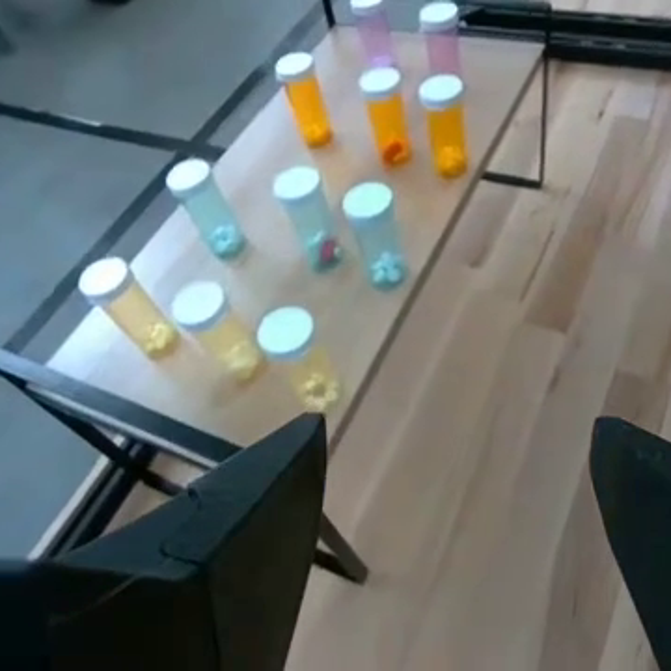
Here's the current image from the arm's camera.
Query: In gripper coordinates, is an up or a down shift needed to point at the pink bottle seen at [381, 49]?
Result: Up.
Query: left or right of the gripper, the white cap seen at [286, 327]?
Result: Left.
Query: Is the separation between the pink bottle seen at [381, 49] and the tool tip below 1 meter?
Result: Yep.
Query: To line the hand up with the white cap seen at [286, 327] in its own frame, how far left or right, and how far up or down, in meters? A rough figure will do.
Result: Left by 0.07 meters, down by 0.03 meters.
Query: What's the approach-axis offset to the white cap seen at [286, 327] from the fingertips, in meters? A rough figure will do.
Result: 0.17 meters.
